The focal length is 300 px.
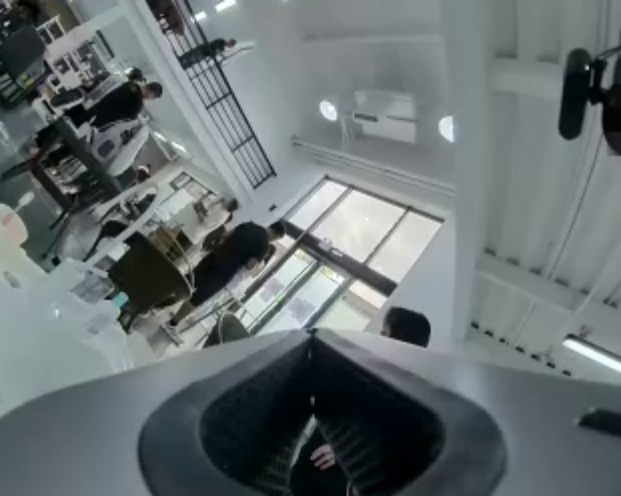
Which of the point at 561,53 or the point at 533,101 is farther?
the point at 533,101

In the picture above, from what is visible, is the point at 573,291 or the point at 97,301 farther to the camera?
the point at 573,291

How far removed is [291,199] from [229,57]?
348.6cm

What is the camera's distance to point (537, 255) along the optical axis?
2230 mm

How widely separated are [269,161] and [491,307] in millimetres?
5814

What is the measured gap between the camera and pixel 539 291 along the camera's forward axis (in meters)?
2.352

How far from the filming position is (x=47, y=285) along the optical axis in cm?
49.5

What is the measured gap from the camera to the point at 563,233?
1.859m

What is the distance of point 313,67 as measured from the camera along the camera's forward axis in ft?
20.578

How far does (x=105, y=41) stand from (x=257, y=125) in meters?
3.785

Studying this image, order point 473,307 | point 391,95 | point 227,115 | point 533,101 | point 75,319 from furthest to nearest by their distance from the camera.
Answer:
point 227,115 > point 391,95 > point 473,307 > point 533,101 > point 75,319

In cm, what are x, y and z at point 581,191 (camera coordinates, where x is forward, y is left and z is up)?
(151.0, -172.5, 28.4)

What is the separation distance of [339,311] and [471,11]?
4901mm

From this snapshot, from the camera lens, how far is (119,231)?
1.171m

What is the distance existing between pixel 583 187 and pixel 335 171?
565.1 cm

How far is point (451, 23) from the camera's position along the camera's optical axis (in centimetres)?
112.4

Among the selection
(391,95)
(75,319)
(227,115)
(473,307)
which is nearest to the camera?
(75,319)

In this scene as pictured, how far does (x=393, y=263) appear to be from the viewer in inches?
213.68

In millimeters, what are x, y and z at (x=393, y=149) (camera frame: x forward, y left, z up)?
(6124, -1818, 2111)

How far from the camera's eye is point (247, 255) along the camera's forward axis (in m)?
2.996

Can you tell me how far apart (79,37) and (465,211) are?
6.029 meters

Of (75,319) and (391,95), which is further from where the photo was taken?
(391,95)

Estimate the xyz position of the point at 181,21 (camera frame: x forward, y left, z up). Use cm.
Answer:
(461.8, 262.5, 441.9)
